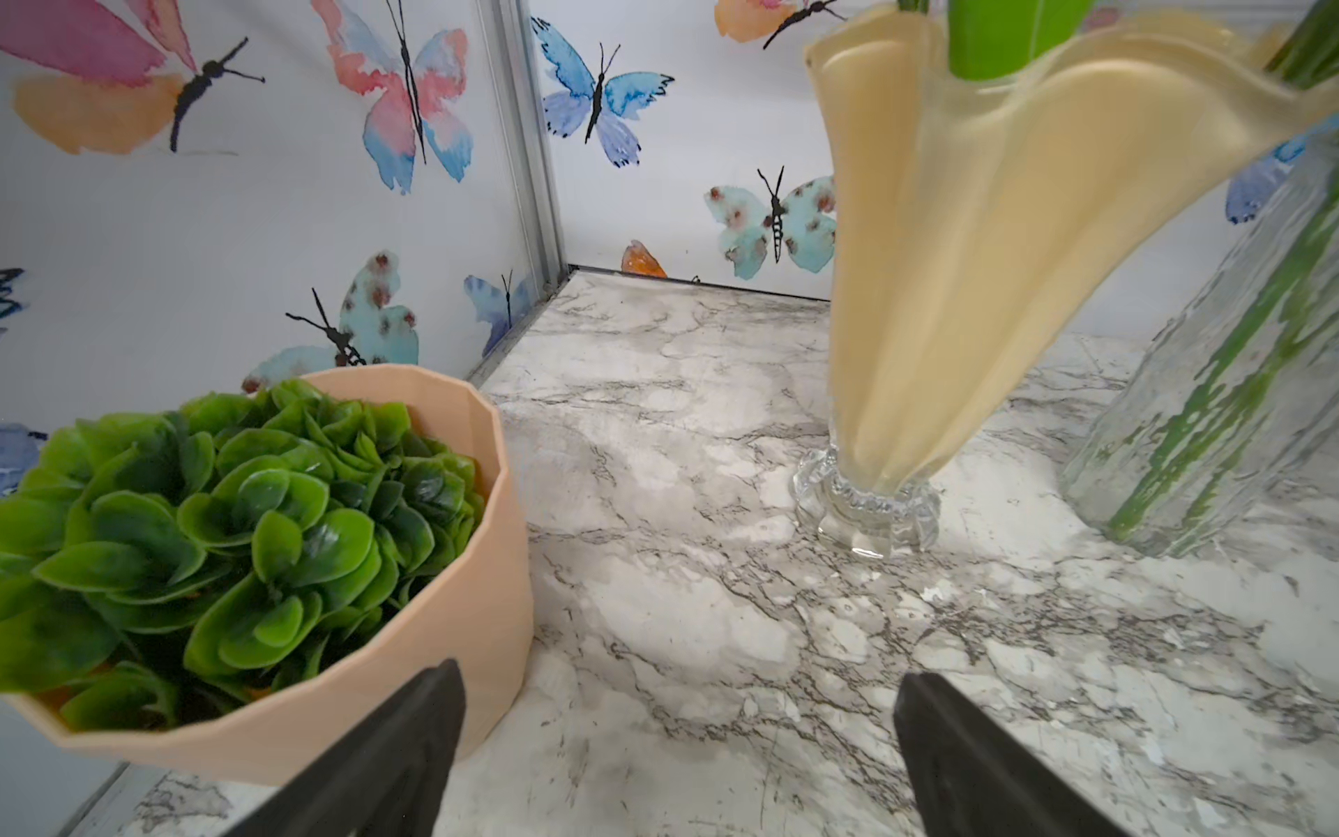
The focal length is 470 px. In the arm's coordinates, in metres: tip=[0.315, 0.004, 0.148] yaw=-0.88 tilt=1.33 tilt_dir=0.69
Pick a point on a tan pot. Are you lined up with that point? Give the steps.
Tan pot: at (468, 614)
Going straight down, the gripper lands: below the picture
Gap right in the picture ≈ -0.066 m
Gap up in the picture ≈ 0.038 m
Picture right, in the arm's axes = (cos(yaw), sin(yaw)) = (cos(-0.88), sin(-0.88)) = (0.637, -0.771)
Picture up, in the arm's axes = (-sin(yaw), cos(yaw)) = (0.771, 0.637)
Move = gap right * picture right + gap up * picture up = -0.066 * (0.637, -0.771) + 0.038 * (0.771, 0.637) = (-0.013, 0.075) m
New position = tip + move = (0.315, 0.004) + (-0.013, 0.075) = (0.302, 0.079) m
Distance to move = sqrt((-0.013)^2 + 0.075^2) = 0.076 m
Lined up (within 0.02 m)? 0.076 >= 0.02, so no
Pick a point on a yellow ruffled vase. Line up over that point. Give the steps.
Yellow ruffled vase: at (942, 254)
Going straight down, the gripper lands: below the picture
Gap right in the picture ≈ 0.086 m
Gap up in the picture ≈ 0.110 m
Picture right, in the arm's axes = (cos(yaw), sin(yaw)) = (cos(-0.88), sin(-0.88)) = (0.637, -0.771)
Picture up, in the arm's axes = (-sin(yaw), cos(yaw)) = (0.771, 0.637)
Move = gap right * picture right + gap up * picture up = 0.086 * (0.637, -0.771) + 0.110 * (0.771, 0.637) = (0.140, 0.004) m
New position = tip + move = (0.315, 0.004) + (0.140, 0.004) = (0.455, 0.008) m
Distance to move = sqrt(0.140^2 + 0.004^2) = 0.140 m
Lined up before moving (within 0.02 m)? 0.140 >= 0.02, so no
